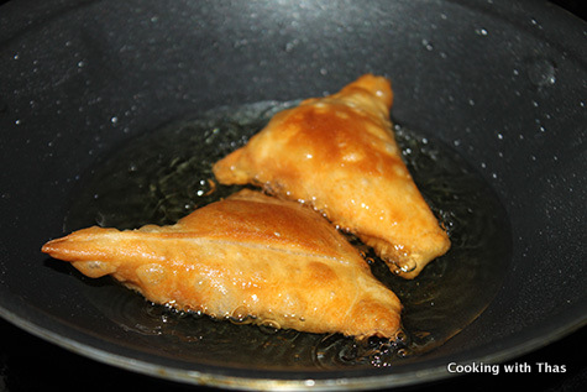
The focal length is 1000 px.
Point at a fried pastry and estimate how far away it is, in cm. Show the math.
Pixel: (245, 266)
Edges: (50, 241), (393, 293)
Apparent size = sqrt((393 - 50)^2 + (293 - 241)^2) = 347 px
True size ≈ 11.0 cm
Distance = focal length * true size / apparent size = 1000 * 11.0 / 347 = 31.7 cm
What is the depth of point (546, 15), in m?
0.384
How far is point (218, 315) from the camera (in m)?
0.318
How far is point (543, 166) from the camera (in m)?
0.377
